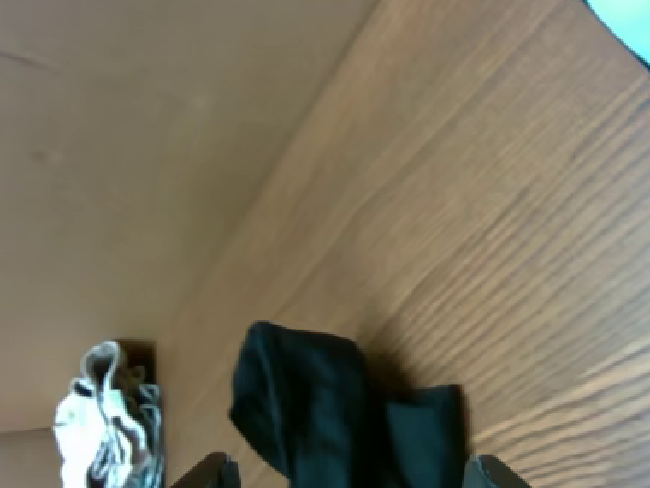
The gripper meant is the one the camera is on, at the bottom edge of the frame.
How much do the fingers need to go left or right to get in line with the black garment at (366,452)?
right: 1.1 centimeters
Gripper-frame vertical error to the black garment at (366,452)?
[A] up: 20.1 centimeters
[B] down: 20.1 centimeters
B
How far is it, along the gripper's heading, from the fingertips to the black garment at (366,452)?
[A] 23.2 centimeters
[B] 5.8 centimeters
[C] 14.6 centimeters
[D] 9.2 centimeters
A
